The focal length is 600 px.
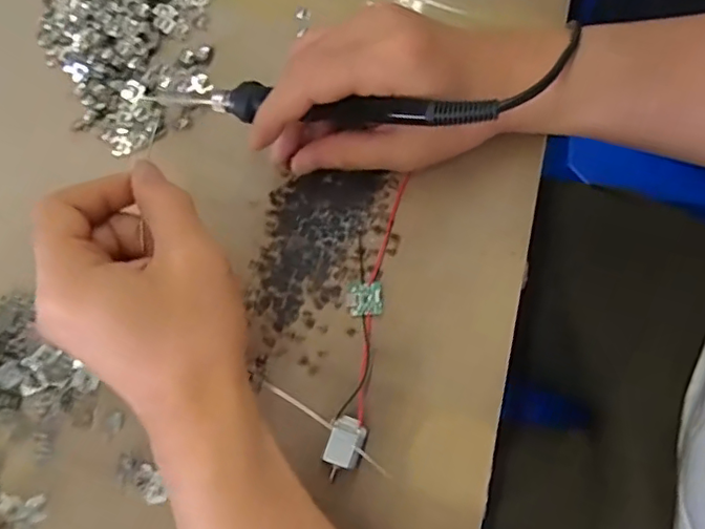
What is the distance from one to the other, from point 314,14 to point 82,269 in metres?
0.237

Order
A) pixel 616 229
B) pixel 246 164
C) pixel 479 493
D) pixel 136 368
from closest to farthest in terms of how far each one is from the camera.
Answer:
1. pixel 136 368
2. pixel 479 493
3. pixel 246 164
4. pixel 616 229

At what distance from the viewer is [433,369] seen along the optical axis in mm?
324

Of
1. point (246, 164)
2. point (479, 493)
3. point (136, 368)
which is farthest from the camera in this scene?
point (246, 164)

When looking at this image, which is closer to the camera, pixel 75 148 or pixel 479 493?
pixel 479 493

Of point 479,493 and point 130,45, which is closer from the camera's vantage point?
point 479,493

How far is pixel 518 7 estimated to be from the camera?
38.9 cm

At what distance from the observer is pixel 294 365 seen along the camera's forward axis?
0.326 metres

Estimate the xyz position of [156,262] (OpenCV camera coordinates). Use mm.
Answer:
(-82, -1, 248)

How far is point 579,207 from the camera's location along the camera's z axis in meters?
0.502

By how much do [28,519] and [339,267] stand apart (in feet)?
0.687

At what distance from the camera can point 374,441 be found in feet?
1.028

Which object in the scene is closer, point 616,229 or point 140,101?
point 140,101

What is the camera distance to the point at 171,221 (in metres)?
0.258

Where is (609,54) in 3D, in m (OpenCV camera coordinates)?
(0.138, -0.113, 0.321)

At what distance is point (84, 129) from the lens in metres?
0.375

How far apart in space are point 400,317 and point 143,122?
20.1 centimetres

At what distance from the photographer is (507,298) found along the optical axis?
33.1 centimetres

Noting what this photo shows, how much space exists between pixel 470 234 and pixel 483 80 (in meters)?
0.087

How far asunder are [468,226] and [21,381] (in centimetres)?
26.2

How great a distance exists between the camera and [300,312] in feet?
1.098

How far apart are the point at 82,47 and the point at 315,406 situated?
0.900ft

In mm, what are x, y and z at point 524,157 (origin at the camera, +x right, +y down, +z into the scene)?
(100, -62, 346)
